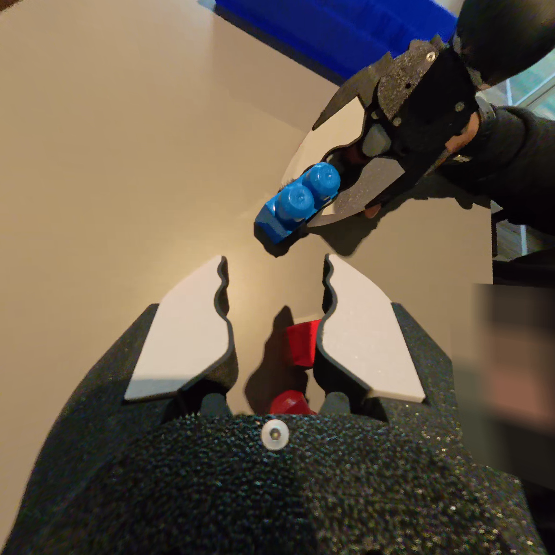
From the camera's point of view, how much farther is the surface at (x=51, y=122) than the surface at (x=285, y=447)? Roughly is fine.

0.14 m

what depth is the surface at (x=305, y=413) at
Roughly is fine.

0.16 m

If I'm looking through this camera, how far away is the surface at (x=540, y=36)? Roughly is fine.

0.09 m

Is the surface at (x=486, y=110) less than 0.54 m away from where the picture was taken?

yep

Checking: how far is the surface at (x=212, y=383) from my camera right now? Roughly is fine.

0.07 m

